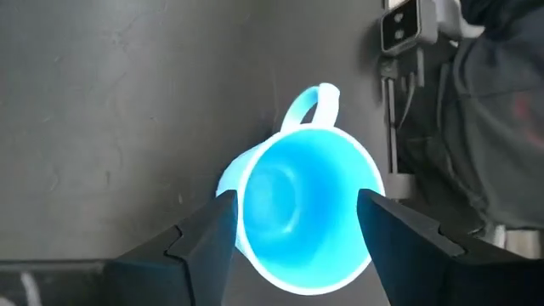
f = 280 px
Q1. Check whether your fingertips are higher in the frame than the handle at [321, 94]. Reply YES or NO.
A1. NO

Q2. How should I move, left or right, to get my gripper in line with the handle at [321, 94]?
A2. right

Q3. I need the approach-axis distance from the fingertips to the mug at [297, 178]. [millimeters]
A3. 113 millimeters

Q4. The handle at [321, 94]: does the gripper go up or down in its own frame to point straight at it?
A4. up

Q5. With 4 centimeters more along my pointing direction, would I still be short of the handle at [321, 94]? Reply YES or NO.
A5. YES

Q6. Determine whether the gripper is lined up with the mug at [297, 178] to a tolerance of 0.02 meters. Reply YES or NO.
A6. NO

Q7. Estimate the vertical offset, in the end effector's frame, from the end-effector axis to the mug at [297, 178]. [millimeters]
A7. down 40 millimeters

